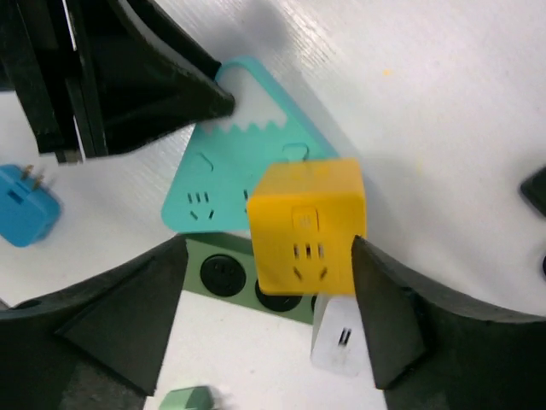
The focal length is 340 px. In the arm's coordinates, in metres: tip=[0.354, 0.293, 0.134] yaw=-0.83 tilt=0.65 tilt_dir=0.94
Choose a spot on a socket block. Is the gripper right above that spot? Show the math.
Socket block: at (220, 272)
Spot straight below the gripper: (276, 229)
Offset right in the picture ~ -0.055 m
Offset up in the picture ~ -0.061 m
Picture right, in the arm's axes = (cos(yaw), sin(yaw)) = (cos(-0.83), sin(-0.83)) = (0.675, -0.738)
Picture up, in the arm's axes = (-sin(yaw), cos(yaw)) = (0.738, 0.675)
Move = offset right * picture right + offset up * picture up = -0.055 * (0.675, -0.738) + (-0.061) * (0.738, 0.675) = (-0.082, -0.001) m
Goal = tip + move = (0.354, 0.293) + (-0.082, -0.001) = (0.272, 0.292) m
Distance to move = sqrt((-0.082)**2 + (-0.001)**2) = 0.082 m
Lined up (within 0.02 m)? 0.082 >= 0.02, so no
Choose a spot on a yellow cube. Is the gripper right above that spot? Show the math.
Yellow cube: at (305, 207)
Spot straight below the gripper: (276, 229)
Offset right in the picture ~ 0.015 m
Offset up in the picture ~ 0.012 m
Picture right, in the arm's axes = (cos(yaw), sin(yaw)) = (cos(-0.83), sin(-0.83)) = (0.675, -0.738)
Picture up, in the arm's axes = (-sin(yaw), cos(yaw)) = (0.738, 0.675)
Move = offset right * picture right + offset up * picture up = 0.015 * (0.675, -0.738) + 0.012 * (0.738, 0.675) = (0.019, -0.003) m
Goal = tip + move = (0.354, 0.293) + (0.019, -0.003) = (0.373, 0.290) m
Distance to move = sqrt(0.019**2 + (-0.003)**2) = 0.019 m
Lined up (within 0.02 m)? 0.019 < 0.02, so yes
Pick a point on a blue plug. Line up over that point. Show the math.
Blue plug: at (29, 209)
Spot straight below the gripper: (276, 229)
Offset right in the picture ~ -0.228 m
Offset up in the picture ~ -0.020 m (measured in the arm's xy plane; from this camera angle, the point appears above the landing spot)
Picture right, in the arm's axes = (cos(yaw), sin(yaw)) = (cos(-0.83), sin(-0.83)) = (0.675, -0.738)
Picture up, in the arm's axes = (-sin(yaw), cos(yaw)) = (0.738, 0.675)
Move = offset right * picture right + offset up * picture up = -0.228 * (0.675, -0.738) + (-0.020) * (0.738, 0.675) = (-0.169, 0.155) m
Goal = tip + move = (0.354, 0.293) + (-0.169, 0.155) = (0.185, 0.448) m
Distance to move = sqrt((-0.169)**2 + 0.155**2) = 0.229 m
Lined up before moving (within 0.02 m)? 0.229 >= 0.02, so no
